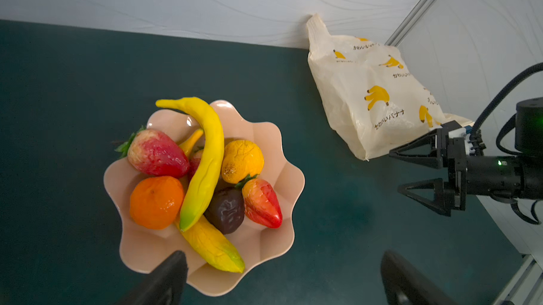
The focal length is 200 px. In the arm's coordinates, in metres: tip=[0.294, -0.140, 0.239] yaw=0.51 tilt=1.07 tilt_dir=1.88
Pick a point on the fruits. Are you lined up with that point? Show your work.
Fruits: at (198, 182)
Where the gripper would land, going straight down: (230, 280)
Error right in the picture ~ -0.054 m
Error up in the picture ~ 0.097 m
Picture right, in the arm's axes = (cos(yaw), sin(yaw)) = (cos(0.51), sin(0.51)) = (0.873, 0.488)
Picture up, in the arm's axes = (-sin(yaw), cos(yaw)) = (-0.488, 0.873)
Move = error right * picture right + error up * picture up = -0.054 * (0.873, 0.488) + 0.097 * (-0.488, 0.873) = (-0.094, 0.058) m
Goal = tip + move = (0.294, -0.140) + (-0.094, 0.058) = (0.200, -0.082) m
Length of the move = sqrt((-0.094)**2 + 0.058**2) = 0.110 m
Lined up (within 0.02 m)? 0.110 >= 0.02, so no
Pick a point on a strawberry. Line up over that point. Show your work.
Strawberry: at (155, 154)
Where the gripper would land, going straight down: (230, 280)
Error right in the picture ~ -0.107 m
Error up in the picture ~ 0.120 m
Picture right, in the arm's axes = (cos(yaw), sin(yaw)) = (cos(0.51), sin(0.51)) = (0.873, 0.488)
Picture up, in the arm's axes = (-sin(yaw), cos(yaw)) = (-0.488, 0.873)
Move = error right * picture right + error up * picture up = -0.107 * (0.873, 0.488) + 0.120 * (-0.488, 0.873) = (-0.152, 0.053) m
Goal = tip + move = (0.294, -0.140) + (-0.152, 0.053) = (0.142, -0.087) m
Length of the move = sqrt((-0.152)**2 + 0.053**2) = 0.161 m
Lined up before the move (within 0.02 m)? 0.161 >= 0.02, so no
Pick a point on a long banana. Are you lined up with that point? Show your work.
Long banana: at (207, 150)
Where the gripper would land, going straight down: (230, 280)
Error right in the picture ~ -0.050 m
Error up in the picture ~ 0.139 m
Picture right, in the arm's axes = (cos(yaw), sin(yaw)) = (cos(0.51), sin(0.51)) = (0.873, 0.488)
Picture up, in the arm's axes = (-sin(yaw), cos(yaw)) = (-0.488, 0.873)
Move = error right * picture right + error up * picture up = -0.050 * (0.873, 0.488) + 0.139 * (-0.488, 0.873) = (-0.111, 0.097) m
Goal = tip + move = (0.294, -0.140) + (-0.111, 0.097) = (0.183, -0.043) m
Length of the move = sqrt((-0.111)**2 + 0.097**2) = 0.147 m
Lined up (within 0.02 m)? 0.147 >= 0.02, so no
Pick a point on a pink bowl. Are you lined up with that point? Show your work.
Pink bowl: at (145, 246)
Where the gripper would land, going straight down: (230, 280)
Error right in the picture ~ -0.095 m
Error up in the picture ~ 0.030 m
Picture right, in the arm's axes = (cos(yaw), sin(yaw)) = (cos(0.51), sin(0.51)) = (0.873, 0.488)
Picture up, in the arm's axes = (-sin(yaw), cos(yaw)) = (-0.488, 0.873)
Move = error right * picture right + error up * picture up = -0.095 * (0.873, 0.488) + 0.030 * (-0.488, 0.873) = (-0.098, -0.020) m
Goal = tip + move = (0.294, -0.140) + (-0.098, -0.020) = (0.196, -0.160) m
Length of the move = sqrt((-0.098)**2 + (-0.020)**2) = 0.100 m
Lined up (within 0.02 m)? 0.100 >= 0.02, so no
